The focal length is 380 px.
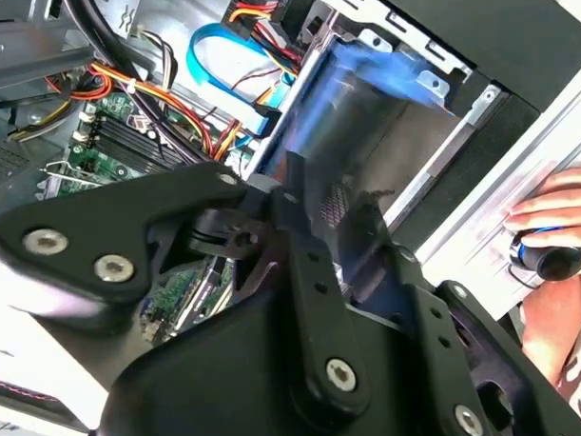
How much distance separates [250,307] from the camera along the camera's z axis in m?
0.08

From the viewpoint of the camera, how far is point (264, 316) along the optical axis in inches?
3.05

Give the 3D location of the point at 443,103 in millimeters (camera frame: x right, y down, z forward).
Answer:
(76, -57, 185)

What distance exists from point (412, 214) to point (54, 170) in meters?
0.32

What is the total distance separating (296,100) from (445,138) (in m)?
0.08

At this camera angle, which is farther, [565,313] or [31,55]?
[565,313]

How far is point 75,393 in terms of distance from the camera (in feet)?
0.21

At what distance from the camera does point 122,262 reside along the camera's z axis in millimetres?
69

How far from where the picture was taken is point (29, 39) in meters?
0.22

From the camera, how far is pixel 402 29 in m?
0.16

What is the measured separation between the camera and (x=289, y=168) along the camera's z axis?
0.456 feet

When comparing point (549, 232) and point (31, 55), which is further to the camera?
point (549, 232)

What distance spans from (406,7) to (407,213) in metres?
0.10

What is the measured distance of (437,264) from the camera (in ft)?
1.40

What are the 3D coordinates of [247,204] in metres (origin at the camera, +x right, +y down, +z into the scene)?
(-0.013, -0.004, 0.112)

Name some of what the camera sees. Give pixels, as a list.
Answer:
- disk (338, 115)
- blue ring (543, 256)

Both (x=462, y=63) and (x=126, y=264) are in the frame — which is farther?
(x=462, y=63)
